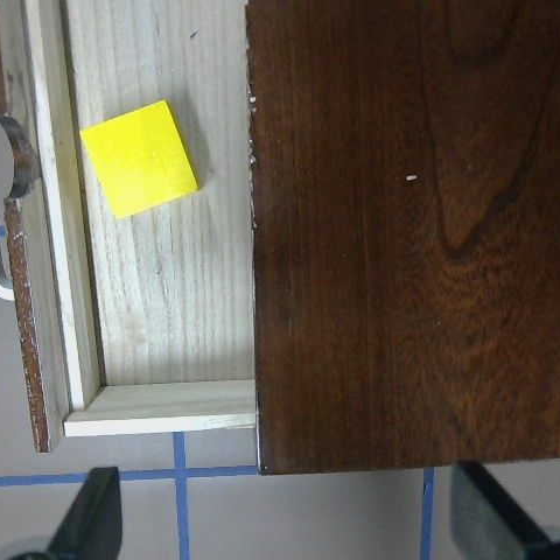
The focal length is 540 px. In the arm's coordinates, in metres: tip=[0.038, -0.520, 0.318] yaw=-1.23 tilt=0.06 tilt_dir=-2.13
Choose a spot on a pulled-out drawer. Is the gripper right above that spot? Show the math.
Pulled-out drawer: pixel (169, 306)
Where the gripper would land: (257, 359)
Error right in the image: about -0.051 m
Error up in the image: about 0.011 m
Image right, in the arm's axes = (cos(yaw), sin(yaw)) = (cos(-1.23), sin(-1.23)) = (0.334, -0.942)
Image up, in the arm's axes = (-sin(yaw), cos(yaw)) = (0.942, 0.334)
Move = error right * image right + error up * image up = -0.051 * (0.334, -0.942) + 0.011 * (0.942, 0.334) = (-0.007, 0.052) m
New position = tip + move = (0.038, -0.520) + (-0.007, 0.052) = (0.031, -0.468) m
Length of the move = sqrt((-0.007)^2 + 0.052^2) = 0.052 m
Lined up (within 0.02 m)? 0.052 >= 0.02, so no
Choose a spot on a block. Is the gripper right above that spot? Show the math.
Block: pixel (140, 159)
Where the gripper would land: (257, 359)
Error right in the image: about -0.058 m
Error up in the image: about 0.102 m
Image right, in the arm's axes = (cos(yaw), sin(yaw)) = (cos(-1.23), sin(-1.23)) = (0.334, -0.942)
Image up, in the arm's axes = (-sin(yaw), cos(yaw)) = (0.942, 0.334)
Move = error right * image right + error up * image up = -0.058 * (0.334, -0.942) + 0.102 * (0.942, 0.334) = (0.077, 0.089) m
New position = tip + move = (0.038, -0.520) + (0.077, 0.089) = (0.115, -0.431) m
Length of the move = sqrt(0.077^2 + 0.089^2) = 0.118 m
Lined up (within 0.02 m)? 0.118 >= 0.02, so no
